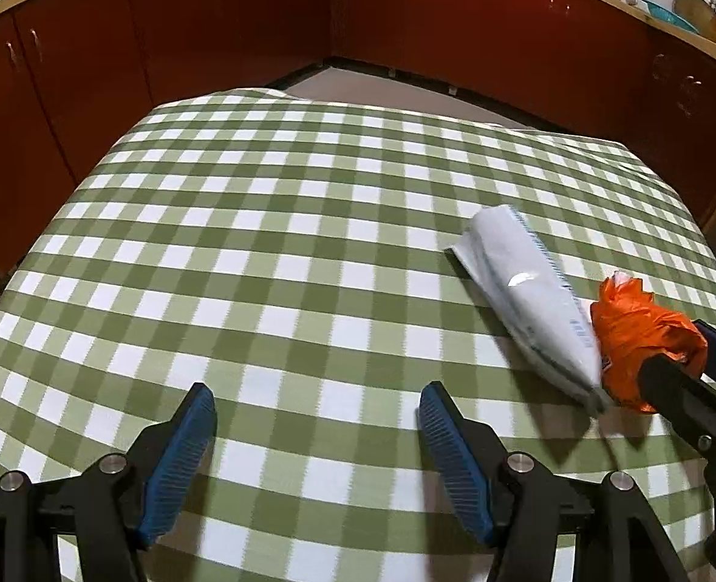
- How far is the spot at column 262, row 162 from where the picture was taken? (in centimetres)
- 20.9 centimetres
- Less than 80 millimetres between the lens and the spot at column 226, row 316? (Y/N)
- N
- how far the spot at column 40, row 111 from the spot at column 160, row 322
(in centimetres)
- 96.4 centimetres
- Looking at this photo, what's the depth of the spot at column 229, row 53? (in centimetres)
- 109.6 centimetres
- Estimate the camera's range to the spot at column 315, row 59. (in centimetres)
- 158.6 centimetres
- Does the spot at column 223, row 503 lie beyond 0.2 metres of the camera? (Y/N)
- N
